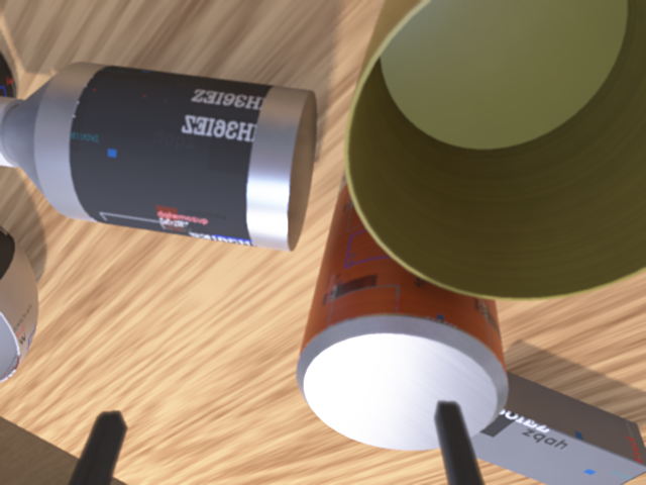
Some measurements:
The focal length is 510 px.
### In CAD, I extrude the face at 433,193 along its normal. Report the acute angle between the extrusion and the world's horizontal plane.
1 degree

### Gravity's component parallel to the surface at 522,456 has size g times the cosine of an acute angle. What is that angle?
90 degrees

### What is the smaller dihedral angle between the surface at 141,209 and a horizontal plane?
10 degrees

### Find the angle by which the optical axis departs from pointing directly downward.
39 degrees

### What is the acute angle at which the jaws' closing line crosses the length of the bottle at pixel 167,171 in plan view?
5 degrees

